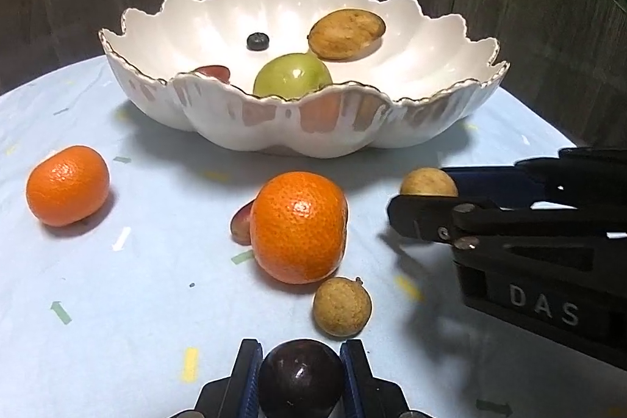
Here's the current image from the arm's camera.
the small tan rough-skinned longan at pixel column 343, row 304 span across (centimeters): 2.2
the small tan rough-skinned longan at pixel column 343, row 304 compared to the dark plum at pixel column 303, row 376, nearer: dark plum
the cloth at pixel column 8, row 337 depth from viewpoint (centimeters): 12.8
